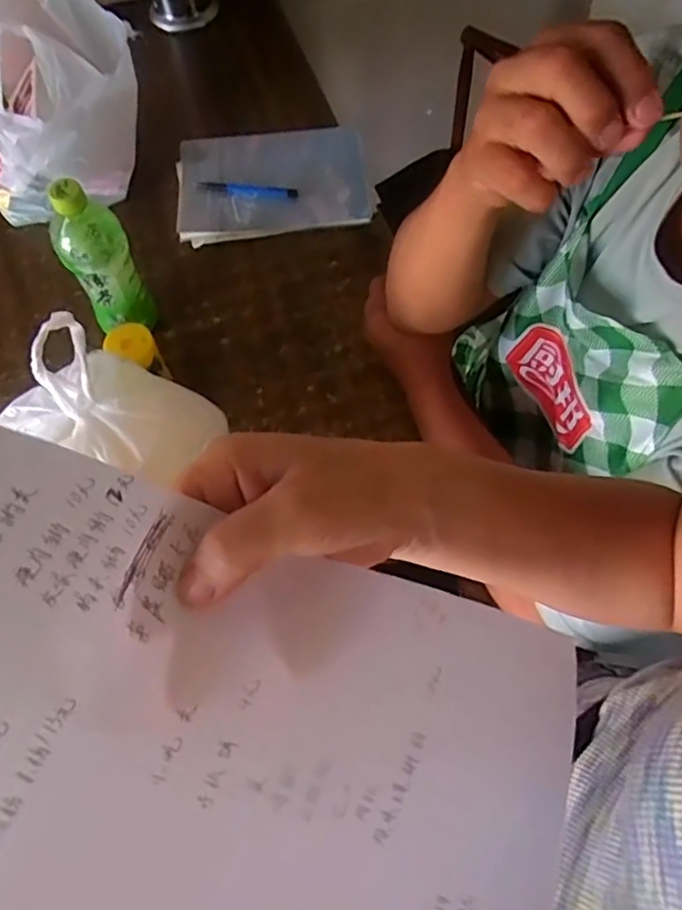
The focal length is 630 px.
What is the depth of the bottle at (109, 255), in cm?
66.4
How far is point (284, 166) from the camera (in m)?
0.86
